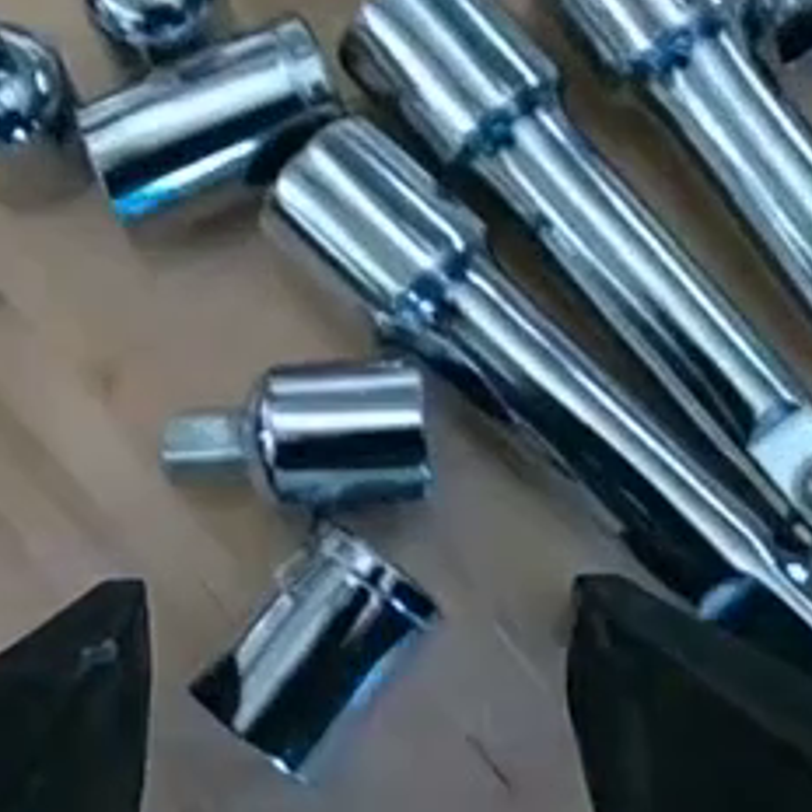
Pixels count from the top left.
### In the real world, how long is the small silver socket?
0.021 meters

### Width across the small silver socket, please.
0.013 meters

